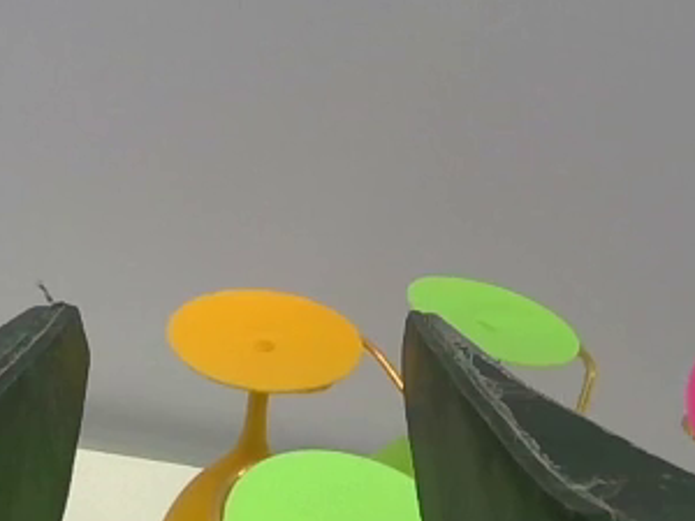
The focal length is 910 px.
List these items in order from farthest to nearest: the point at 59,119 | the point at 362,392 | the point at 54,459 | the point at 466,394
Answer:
the point at 362,392 > the point at 59,119 > the point at 54,459 > the point at 466,394

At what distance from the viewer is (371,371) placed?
2.680ft

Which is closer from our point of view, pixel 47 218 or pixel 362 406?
pixel 47 218

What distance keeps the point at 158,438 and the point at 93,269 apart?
0.177 meters

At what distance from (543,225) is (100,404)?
41.3 cm

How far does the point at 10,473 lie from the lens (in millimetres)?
107

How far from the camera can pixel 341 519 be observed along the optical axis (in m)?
0.247

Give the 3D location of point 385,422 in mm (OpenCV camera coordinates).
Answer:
(33, 147, 843)

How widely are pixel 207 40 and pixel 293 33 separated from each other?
64mm

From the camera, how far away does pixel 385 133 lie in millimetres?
713

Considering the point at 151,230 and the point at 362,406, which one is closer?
the point at 151,230

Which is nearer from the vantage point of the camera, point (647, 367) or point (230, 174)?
point (230, 174)

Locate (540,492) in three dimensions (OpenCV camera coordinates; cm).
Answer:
(1.6, 1.9, 7.8)

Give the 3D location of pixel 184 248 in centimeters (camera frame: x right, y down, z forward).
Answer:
(-13.5, -1.0, 73.7)

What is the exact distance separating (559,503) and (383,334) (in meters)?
0.727

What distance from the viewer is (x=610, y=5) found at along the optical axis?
2.261 feet

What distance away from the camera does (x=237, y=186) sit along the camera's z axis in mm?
718

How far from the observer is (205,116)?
0.688 meters

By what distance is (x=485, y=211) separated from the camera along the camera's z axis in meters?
0.757

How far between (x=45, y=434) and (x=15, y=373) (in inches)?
0.71

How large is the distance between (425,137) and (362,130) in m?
0.050

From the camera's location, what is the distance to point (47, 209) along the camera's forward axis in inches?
27.80

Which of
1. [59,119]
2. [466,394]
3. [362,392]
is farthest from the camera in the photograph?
[362,392]
